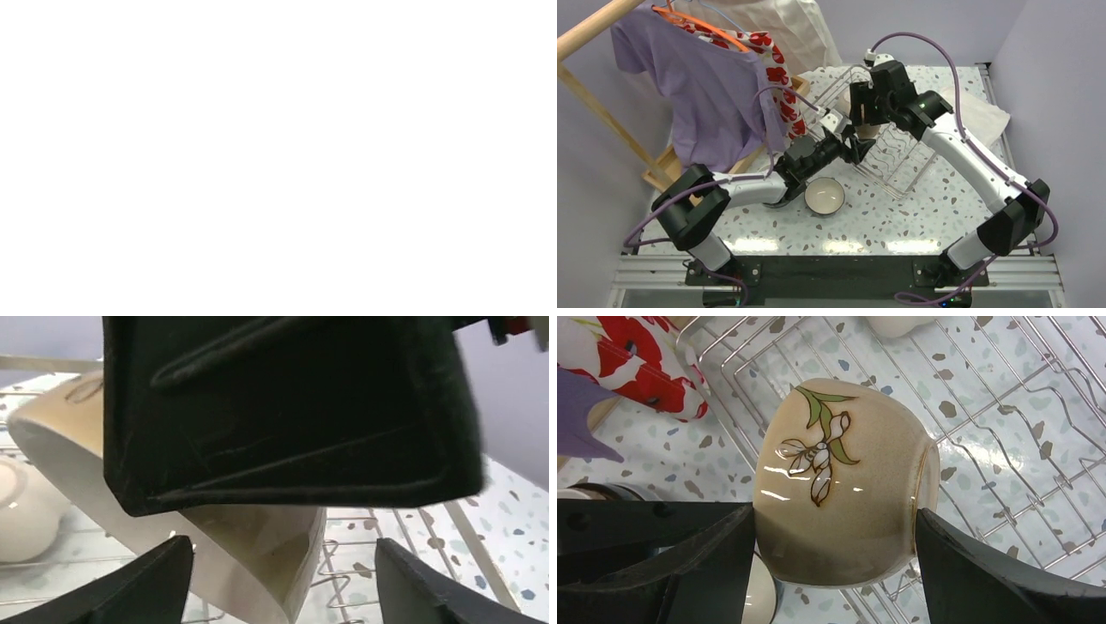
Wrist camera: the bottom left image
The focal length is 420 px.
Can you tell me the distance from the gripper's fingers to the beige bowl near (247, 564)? Roughly 4 centimetres
